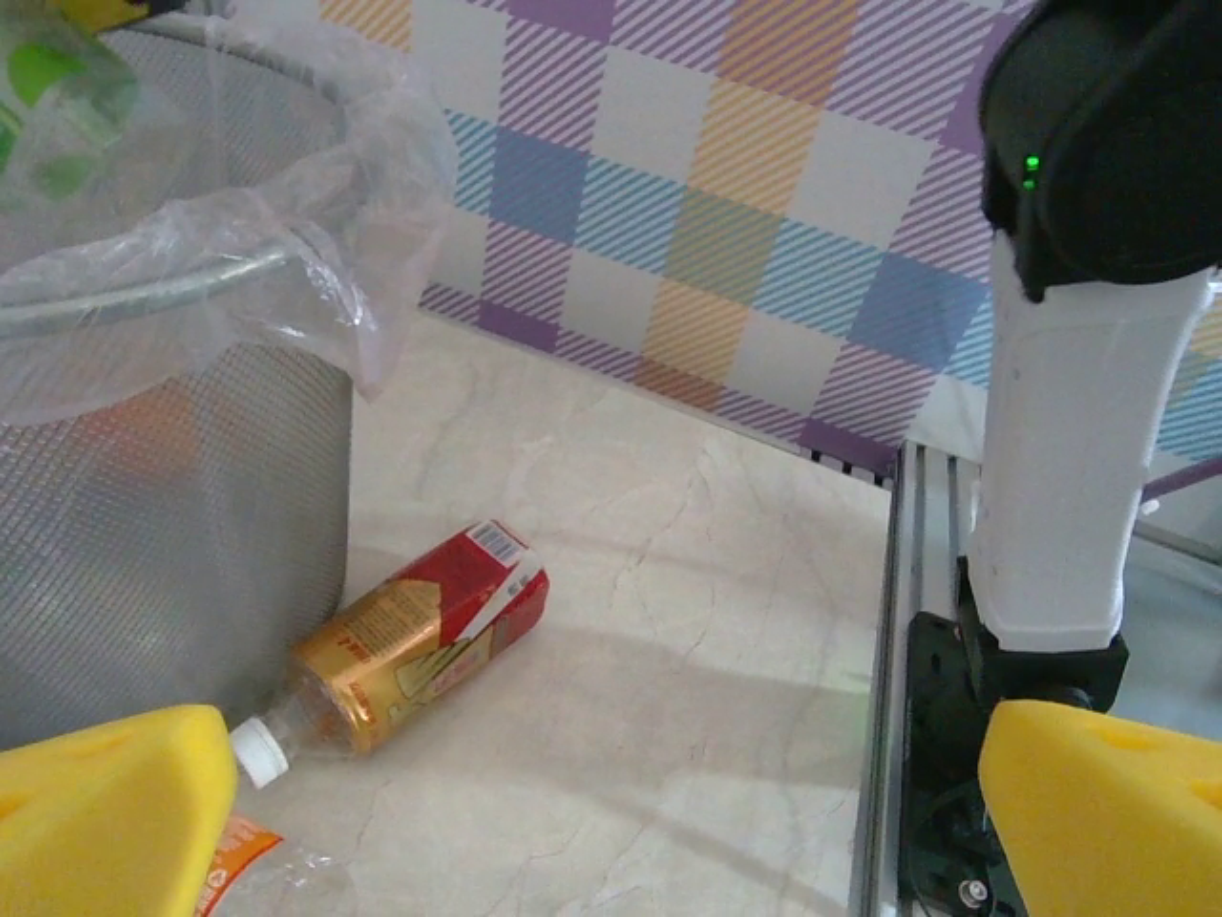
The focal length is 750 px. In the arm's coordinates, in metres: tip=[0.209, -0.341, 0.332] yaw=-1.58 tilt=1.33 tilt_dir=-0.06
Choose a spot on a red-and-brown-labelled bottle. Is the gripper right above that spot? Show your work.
Red-and-brown-labelled bottle: pixel (417, 627)
Going straight down, the gripper lands: below the picture
Offset right in the picture: about -0.052 m
Offset up in the picture: about 0.193 m
Picture right, in the arm's axes = (cos(yaw), sin(yaw)) = (cos(-1.58), sin(-1.58)) = (-0.009, -1.000)
Picture up, in the arm's axes = (-sin(yaw), cos(yaw)) = (1.000, -0.009)
Move = offset right * picture right + offset up * picture up = -0.052 * (-0.009, -1.000) + 0.193 * (1.000, -0.009) = (0.193, 0.050) m
New position = tip + move = (0.209, -0.341) + (0.193, 0.050) = (0.402, -0.291) m
Distance to move = sqrt(0.193^2 + 0.050^2) = 0.199 m
Lined up (within 0.02 m)? 0.199 >= 0.02, so no
